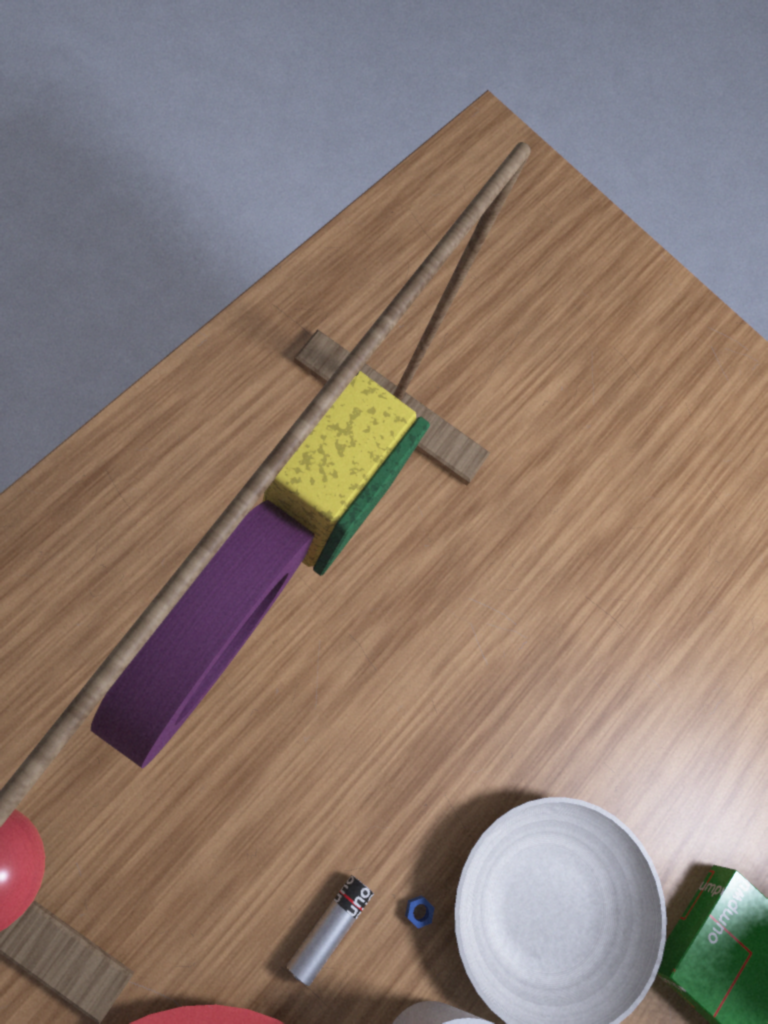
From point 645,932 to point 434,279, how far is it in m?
0.496

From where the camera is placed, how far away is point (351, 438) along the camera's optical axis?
0.325 meters

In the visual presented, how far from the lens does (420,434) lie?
1.087ft

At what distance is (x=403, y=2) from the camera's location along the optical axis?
1862 mm

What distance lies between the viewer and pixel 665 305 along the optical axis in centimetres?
71.0

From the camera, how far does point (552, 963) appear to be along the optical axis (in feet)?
1.794

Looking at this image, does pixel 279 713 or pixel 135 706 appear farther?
pixel 279 713

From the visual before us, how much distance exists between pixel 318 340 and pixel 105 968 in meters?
0.434

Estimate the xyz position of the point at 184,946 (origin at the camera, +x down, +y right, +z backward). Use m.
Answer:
(0.266, -0.122, -0.513)

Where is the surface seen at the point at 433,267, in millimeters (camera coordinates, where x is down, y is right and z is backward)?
(-97, 20, -332)

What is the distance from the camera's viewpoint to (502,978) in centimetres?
53.2

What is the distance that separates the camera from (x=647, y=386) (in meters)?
0.685

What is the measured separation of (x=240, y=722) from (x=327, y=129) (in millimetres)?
1501

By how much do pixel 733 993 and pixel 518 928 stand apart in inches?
5.60

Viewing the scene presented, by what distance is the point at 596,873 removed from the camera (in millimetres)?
567

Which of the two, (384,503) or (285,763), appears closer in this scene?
(285,763)

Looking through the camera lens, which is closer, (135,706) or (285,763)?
(135,706)
